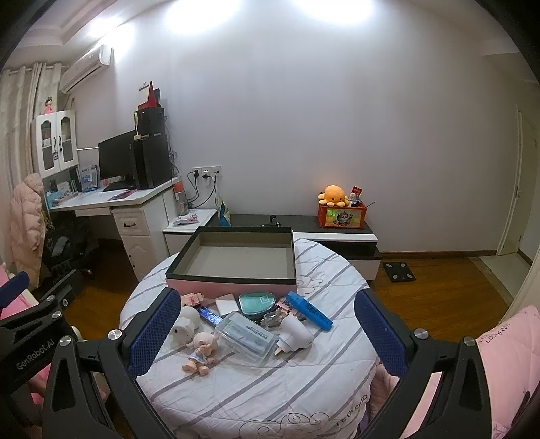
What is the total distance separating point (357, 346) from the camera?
29.6cm

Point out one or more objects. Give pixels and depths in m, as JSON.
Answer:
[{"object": "round worktop", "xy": [236, 399], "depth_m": 0.226}]

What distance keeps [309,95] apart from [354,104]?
33.3 centimetres

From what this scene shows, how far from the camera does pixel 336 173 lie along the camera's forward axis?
144.5 cm

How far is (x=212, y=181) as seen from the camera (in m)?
1.558

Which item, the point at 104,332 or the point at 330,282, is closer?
the point at 330,282

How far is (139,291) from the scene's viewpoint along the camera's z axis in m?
0.427

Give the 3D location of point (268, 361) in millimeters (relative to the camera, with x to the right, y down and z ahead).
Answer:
(4, 209, 290)

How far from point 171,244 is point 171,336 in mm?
1199

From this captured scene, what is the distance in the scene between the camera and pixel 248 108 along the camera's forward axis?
1299mm

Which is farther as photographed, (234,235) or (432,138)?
(432,138)

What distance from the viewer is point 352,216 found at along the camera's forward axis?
4.431ft

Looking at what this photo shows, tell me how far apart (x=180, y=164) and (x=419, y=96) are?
2038 mm

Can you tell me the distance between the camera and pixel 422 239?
1573 mm

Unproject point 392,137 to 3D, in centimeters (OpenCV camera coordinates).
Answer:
(96.0, -71.6, 125.3)

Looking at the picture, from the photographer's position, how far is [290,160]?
1441mm

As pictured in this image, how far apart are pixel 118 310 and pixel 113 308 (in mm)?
63
